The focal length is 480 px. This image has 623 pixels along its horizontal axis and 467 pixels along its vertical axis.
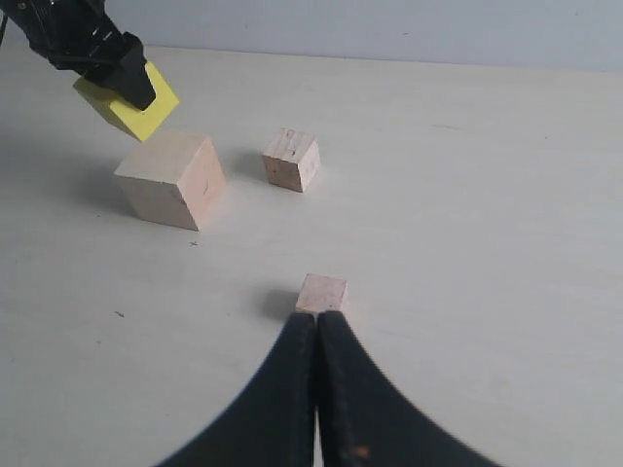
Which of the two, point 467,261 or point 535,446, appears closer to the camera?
point 535,446

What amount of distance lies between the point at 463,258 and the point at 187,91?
48.4 centimetres

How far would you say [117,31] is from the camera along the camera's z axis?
38.6cm

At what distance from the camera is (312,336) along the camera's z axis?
101 mm

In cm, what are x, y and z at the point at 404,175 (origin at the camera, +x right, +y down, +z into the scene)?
(11.2, -4.7, 57.2)

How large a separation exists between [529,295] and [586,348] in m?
0.063

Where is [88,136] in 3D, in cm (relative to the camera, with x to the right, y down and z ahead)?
(-32.0, -11.2, 69.6)

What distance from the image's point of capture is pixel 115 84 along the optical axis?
1.318 feet

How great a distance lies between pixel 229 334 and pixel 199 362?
3.7cm

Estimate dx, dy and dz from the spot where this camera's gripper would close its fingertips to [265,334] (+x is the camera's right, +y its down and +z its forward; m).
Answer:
(-0.045, 0.081, 0.341)

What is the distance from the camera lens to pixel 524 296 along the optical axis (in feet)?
1.490

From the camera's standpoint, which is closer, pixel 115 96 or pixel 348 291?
pixel 115 96

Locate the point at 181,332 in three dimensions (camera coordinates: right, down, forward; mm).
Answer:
(-127, 116, 474)

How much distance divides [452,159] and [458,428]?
311 mm

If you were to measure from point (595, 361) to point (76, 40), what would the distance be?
1.625 feet

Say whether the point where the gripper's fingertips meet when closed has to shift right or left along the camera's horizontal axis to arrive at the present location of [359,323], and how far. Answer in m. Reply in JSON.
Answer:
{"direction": "right", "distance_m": 0.046}

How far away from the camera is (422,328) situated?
446mm

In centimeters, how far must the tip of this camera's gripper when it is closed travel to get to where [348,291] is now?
36.5

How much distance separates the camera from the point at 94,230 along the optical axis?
22.73 inches

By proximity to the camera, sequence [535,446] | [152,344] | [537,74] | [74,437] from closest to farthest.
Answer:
1. [535,446]
2. [74,437]
3. [152,344]
4. [537,74]

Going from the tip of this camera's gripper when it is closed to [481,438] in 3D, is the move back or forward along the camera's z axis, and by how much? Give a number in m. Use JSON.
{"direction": "forward", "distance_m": 0.262}

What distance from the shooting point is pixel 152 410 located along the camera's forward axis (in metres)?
0.429

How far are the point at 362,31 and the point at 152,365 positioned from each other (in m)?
0.529

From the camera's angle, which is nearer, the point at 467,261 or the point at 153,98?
the point at 153,98

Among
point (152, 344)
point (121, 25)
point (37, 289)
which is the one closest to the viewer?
point (152, 344)

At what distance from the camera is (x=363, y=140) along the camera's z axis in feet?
2.038

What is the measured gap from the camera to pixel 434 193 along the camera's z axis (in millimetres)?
549
